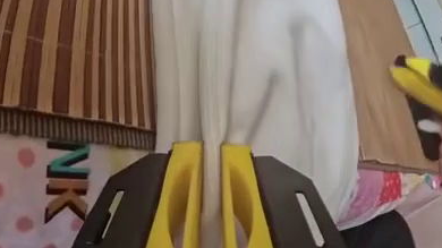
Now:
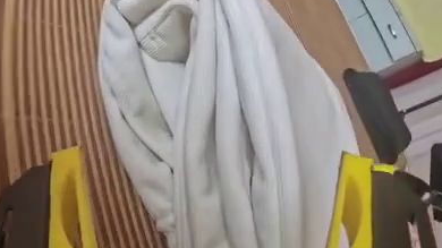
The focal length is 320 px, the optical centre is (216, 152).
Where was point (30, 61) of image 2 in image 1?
out of view
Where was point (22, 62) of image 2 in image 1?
out of view
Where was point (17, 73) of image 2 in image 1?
out of view
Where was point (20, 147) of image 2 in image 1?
out of view
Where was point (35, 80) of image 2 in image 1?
out of view
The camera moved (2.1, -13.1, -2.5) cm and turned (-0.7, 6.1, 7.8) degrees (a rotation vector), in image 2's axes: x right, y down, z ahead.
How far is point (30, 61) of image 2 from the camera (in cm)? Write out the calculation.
Match in image 1: out of view, so can't triangulate
Depth ≈ 25.8 cm
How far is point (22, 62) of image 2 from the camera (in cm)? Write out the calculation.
Match in image 1: out of view, so can't triangulate
Depth ≈ 25.1 cm
